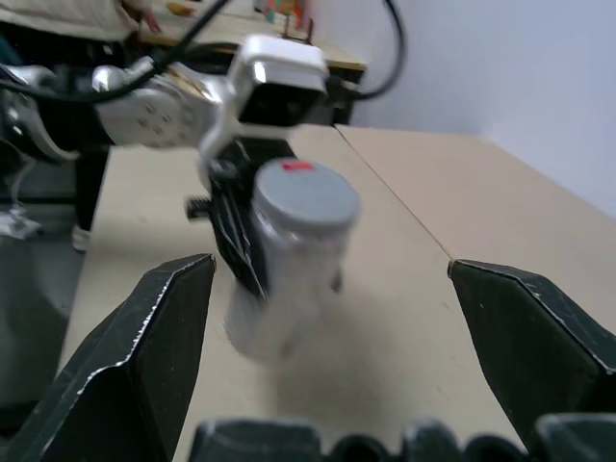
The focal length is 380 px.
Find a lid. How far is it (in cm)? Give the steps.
Pixel: (300, 194)
Edges: (255, 186), (359, 209)
Size in pixels = sqrt((359 - 255)^2 + (209 - 186)^2) = 107 px
Real size: about 4.9 cm
Distance from the camera = focal length * real size / size in pixels = 380 * 4.9 / 107 = 17.4 cm
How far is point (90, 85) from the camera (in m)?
0.263
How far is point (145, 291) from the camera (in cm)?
7.2
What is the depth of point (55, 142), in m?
0.280
